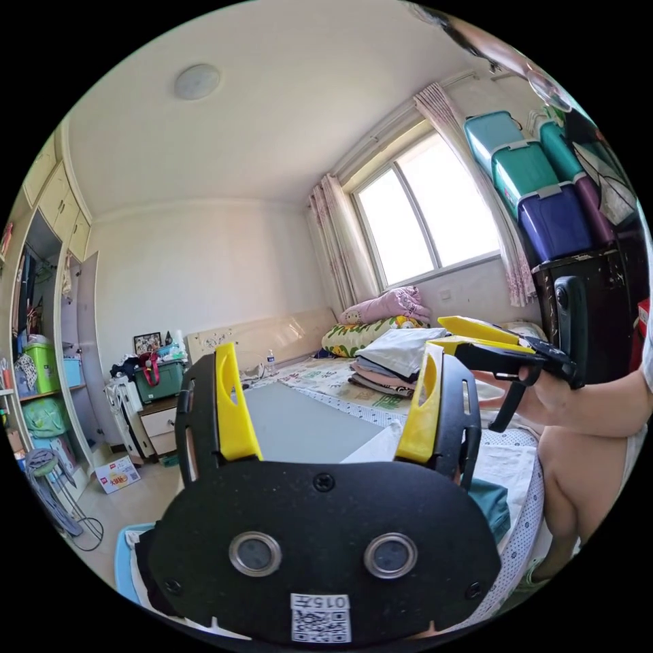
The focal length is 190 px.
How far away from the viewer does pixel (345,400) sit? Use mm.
764 millimetres.
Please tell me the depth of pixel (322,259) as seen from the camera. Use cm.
271.9 centimetres.
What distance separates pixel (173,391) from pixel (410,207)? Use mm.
3060 millimetres.
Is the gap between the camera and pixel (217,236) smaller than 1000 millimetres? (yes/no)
No.
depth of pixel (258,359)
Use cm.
212.2 centimetres.
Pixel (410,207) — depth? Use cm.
173.9 centimetres.
